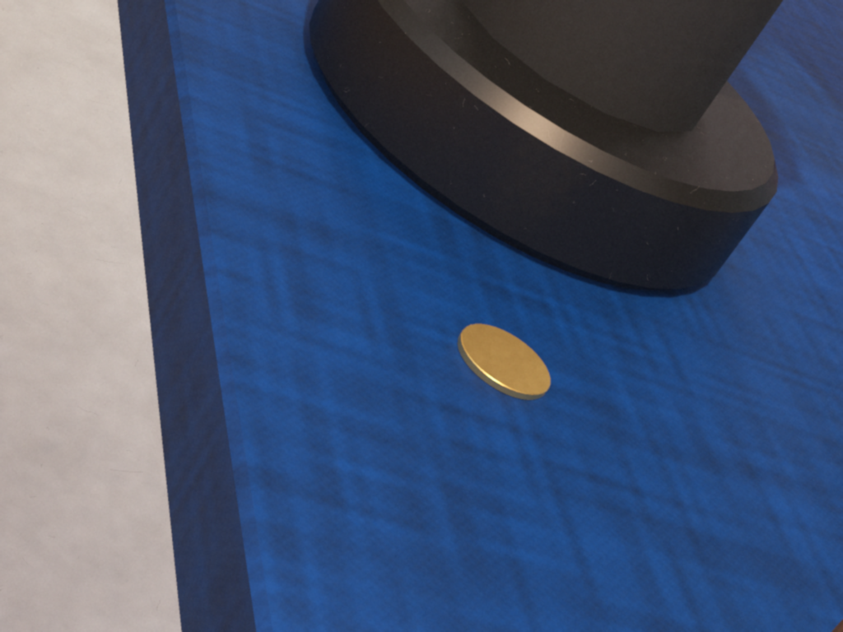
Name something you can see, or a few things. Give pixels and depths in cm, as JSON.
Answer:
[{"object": "coin", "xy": [504, 361], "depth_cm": 40.9}]

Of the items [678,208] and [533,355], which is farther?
[678,208]

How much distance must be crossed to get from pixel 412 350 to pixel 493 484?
41 millimetres

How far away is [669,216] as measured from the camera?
0.461 m

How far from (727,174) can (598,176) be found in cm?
5.1

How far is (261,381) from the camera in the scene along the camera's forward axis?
357 millimetres

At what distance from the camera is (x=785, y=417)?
0.467 meters

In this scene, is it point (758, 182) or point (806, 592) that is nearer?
point (806, 592)

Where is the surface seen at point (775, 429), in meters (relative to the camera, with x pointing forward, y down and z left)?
(0.458, 0.029, -0.091)

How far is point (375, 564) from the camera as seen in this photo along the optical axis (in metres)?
0.329

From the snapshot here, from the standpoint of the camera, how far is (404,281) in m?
0.420

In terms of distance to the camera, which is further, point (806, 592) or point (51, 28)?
point (51, 28)

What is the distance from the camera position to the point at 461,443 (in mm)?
377

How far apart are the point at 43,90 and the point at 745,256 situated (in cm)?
137.6

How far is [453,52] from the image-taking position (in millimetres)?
450

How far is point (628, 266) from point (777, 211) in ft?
0.444

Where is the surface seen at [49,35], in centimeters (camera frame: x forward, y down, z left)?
(191.0, -30.0, 39.7)

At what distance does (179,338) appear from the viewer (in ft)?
1.258
